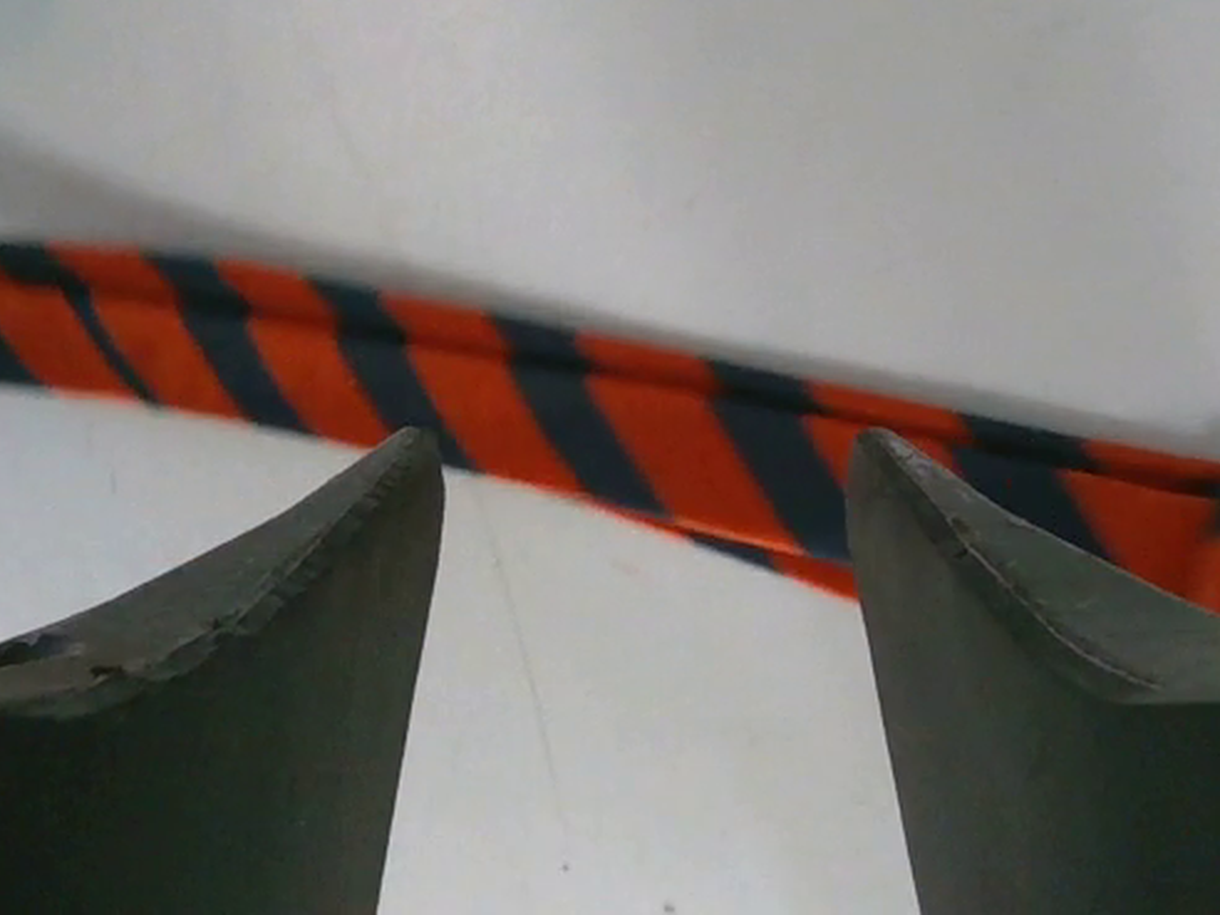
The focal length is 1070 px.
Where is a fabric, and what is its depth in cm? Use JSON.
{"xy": [698, 442], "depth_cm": 26.1}
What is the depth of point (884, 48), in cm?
23.3
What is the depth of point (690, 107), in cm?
25.4
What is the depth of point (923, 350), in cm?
24.1
